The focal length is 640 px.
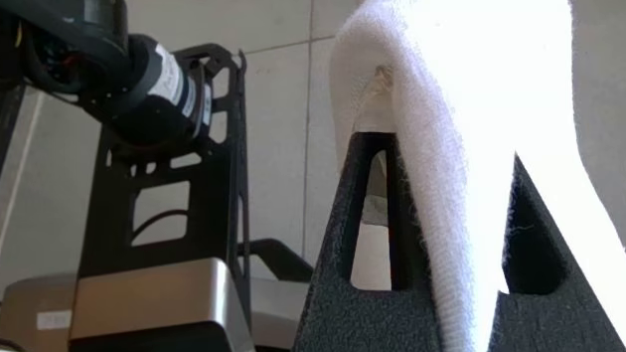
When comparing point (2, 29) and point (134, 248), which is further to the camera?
point (134, 248)

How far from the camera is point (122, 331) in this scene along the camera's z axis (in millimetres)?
556

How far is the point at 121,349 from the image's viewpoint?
1.821ft

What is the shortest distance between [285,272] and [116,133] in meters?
0.294

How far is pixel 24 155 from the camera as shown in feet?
4.631

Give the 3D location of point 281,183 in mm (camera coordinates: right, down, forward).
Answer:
(-52, 11, 1146)

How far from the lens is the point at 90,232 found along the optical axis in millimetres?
615

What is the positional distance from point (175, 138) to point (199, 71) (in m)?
0.075

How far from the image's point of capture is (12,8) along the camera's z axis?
0.422 m

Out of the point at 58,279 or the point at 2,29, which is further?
the point at 58,279

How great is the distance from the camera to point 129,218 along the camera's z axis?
2.015 feet

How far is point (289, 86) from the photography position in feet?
4.051

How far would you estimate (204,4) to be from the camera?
1419mm

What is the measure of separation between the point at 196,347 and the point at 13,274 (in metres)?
0.870

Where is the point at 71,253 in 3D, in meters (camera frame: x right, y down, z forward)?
(-0.444, 0.139, 1.256)

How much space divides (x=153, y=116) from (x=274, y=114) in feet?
2.137

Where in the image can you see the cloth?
(456, 7)

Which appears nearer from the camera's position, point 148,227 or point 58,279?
point 148,227
